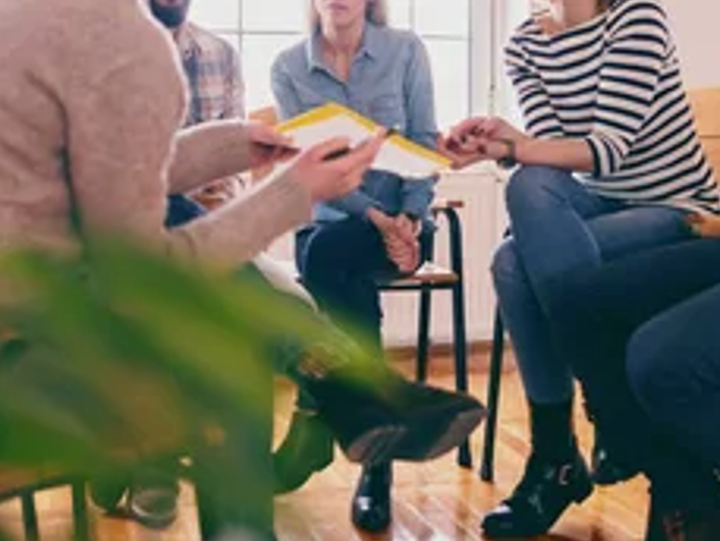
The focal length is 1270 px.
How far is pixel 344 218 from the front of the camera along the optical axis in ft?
9.27

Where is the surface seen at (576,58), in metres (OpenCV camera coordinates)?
(0.40, -0.39, 2.38)

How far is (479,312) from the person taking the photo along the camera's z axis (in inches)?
186

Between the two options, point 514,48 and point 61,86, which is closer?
point 61,86

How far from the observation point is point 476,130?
2.24 meters

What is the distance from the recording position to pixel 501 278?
2477 mm

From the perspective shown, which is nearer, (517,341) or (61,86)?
(61,86)

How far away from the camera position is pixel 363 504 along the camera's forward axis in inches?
98.5

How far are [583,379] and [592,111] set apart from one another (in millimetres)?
508

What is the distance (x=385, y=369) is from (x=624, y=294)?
1.83 meters

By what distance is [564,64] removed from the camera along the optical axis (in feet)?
7.85

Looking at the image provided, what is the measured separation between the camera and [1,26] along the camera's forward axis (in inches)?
51.1

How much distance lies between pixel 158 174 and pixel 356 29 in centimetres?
175

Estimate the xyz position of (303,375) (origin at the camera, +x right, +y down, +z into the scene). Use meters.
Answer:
(-0.01, 0.02, 0.26)

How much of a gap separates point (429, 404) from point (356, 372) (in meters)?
0.81

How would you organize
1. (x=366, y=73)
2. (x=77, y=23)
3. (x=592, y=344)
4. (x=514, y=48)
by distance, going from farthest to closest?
(x=366, y=73) > (x=514, y=48) > (x=592, y=344) > (x=77, y=23)

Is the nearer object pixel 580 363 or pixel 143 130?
pixel 143 130

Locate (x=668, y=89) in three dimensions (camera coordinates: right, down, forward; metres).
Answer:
(0.55, -0.32, 2.31)

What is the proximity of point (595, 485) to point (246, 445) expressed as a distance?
8.34ft

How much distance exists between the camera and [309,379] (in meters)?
0.26

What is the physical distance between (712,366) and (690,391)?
0.05 meters

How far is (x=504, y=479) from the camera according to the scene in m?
2.98

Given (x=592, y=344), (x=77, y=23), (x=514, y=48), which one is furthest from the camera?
(x=514, y=48)
